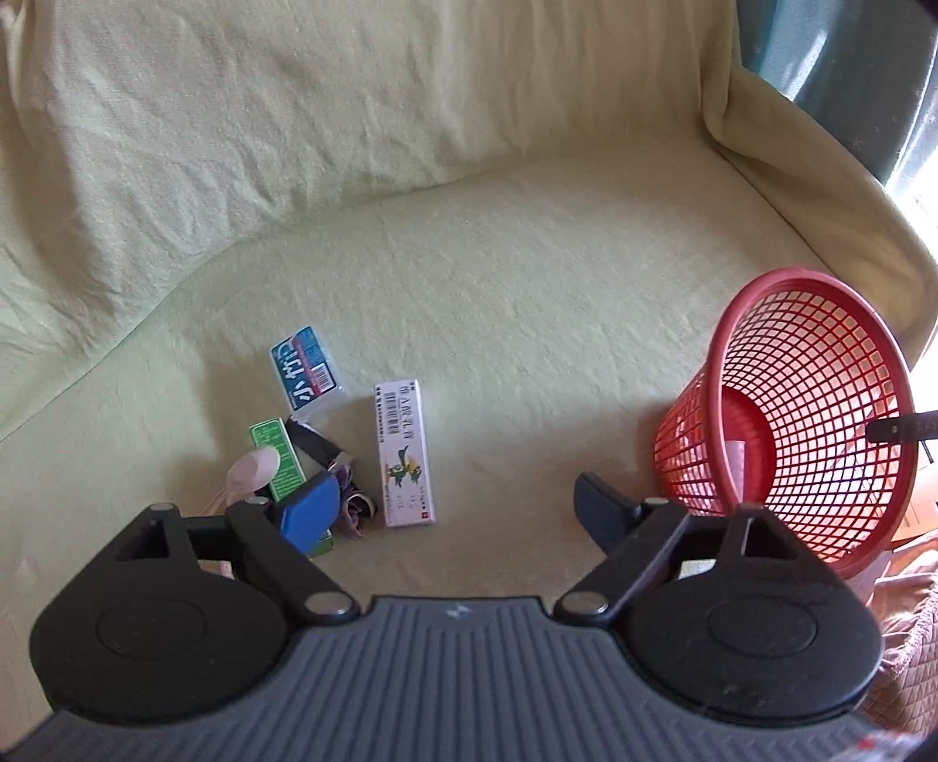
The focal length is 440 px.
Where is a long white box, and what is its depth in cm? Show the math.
Pixel: (405, 451)
Opposite edges: (379, 456), (427, 451)
Size in the image = sqrt((427 - 379)^2 + (456 - 451)^2) = 48 px
Physical size: about 4.0 cm
Distance from the camera = focal length * physical size / size in the image = 440 * 4.0 / 48 = 36.7 cm
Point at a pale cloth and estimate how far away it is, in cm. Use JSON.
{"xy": [250, 472], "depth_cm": 32.3}
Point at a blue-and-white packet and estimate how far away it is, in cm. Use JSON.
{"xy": [305, 366], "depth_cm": 39.7}
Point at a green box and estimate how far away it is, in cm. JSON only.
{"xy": [287, 473], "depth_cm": 33.6}
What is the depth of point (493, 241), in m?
0.492
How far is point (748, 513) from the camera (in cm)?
7.9
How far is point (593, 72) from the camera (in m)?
0.465
